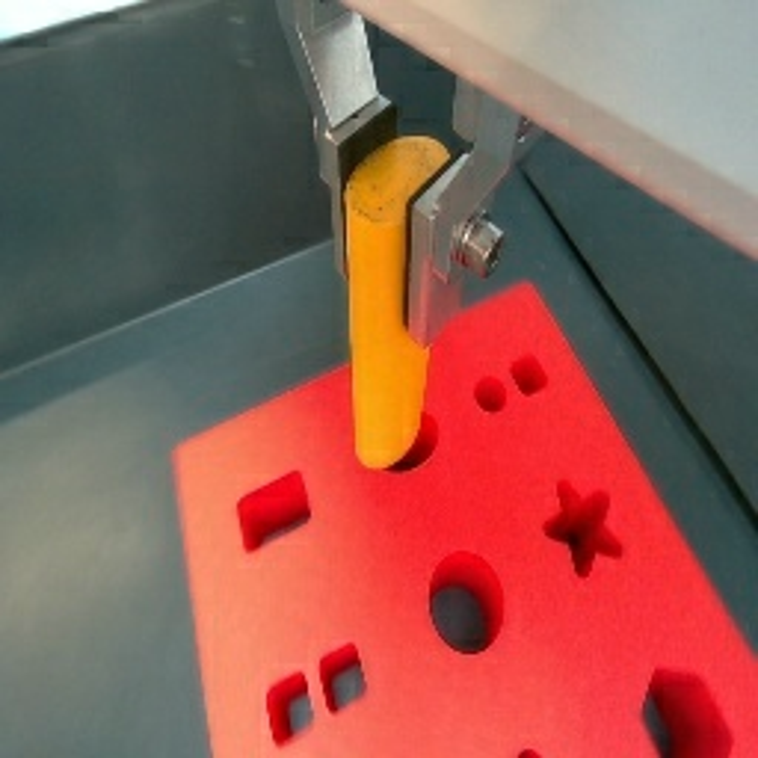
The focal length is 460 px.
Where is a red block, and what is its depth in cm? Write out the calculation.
Position in the image: (519, 501)
Opposite edges: (185, 521), (670, 521)
Size in the image = 670 - 185 = 485 px
True size ≈ 24.5 cm
Depth = focal length × true size / size in the image = 460 × 24.5 / 485 = 23.2 cm
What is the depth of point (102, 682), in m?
0.254
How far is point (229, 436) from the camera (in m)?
0.259
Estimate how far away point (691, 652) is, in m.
0.202
